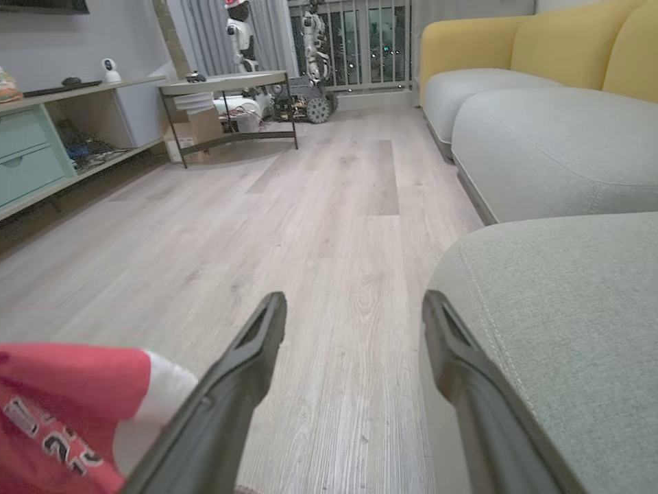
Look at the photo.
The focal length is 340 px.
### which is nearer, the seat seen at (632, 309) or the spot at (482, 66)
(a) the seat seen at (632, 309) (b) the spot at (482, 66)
(a) the seat seen at (632, 309)

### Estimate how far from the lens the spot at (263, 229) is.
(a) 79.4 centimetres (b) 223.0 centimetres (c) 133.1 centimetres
(c) 133.1 centimetres

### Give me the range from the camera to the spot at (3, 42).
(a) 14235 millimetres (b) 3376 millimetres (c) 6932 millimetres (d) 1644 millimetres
(d) 1644 millimetres

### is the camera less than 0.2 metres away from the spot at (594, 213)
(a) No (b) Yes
(a) No

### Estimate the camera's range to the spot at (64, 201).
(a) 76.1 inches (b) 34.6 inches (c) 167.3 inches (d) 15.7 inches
(a) 76.1 inches

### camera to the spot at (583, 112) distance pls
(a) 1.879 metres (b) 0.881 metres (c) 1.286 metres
(b) 0.881 metres

